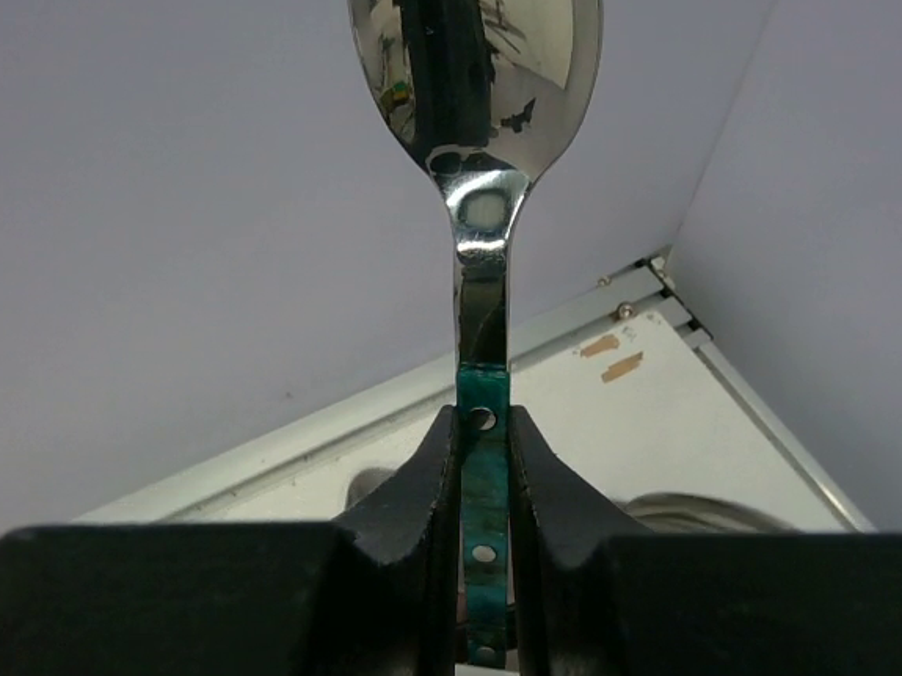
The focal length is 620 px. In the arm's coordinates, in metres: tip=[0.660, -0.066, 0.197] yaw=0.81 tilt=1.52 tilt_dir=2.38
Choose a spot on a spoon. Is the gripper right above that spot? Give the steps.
Spoon: pixel (477, 43)
Going straight down, the gripper lands at: (486, 410)
Error right in the picture ≈ -0.004 m
Error up in the picture ≈ 0.028 m
Picture right, in the arm's axes = (cos(yaw), sin(yaw)) = (cos(0.81), sin(0.81)) = (0.689, 0.724)
Picture up, in the arm's axes = (-sin(yaw), cos(yaw)) = (-0.724, 0.689)
Move = error right × picture right + error up × picture up = -0.004 × (0.689, 0.724) + 0.028 × (-0.724, 0.689) = (-0.023, 0.016) m
Target = tip + move = (0.660, -0.066) + (-0.023, 0.016) = (0.637, -0.050) m
Distance to move = √((-0.023)² + 0.016²) = 0.028 m
Lined up (within 0.02 m)? 0.028 ≥ 0.02, so no
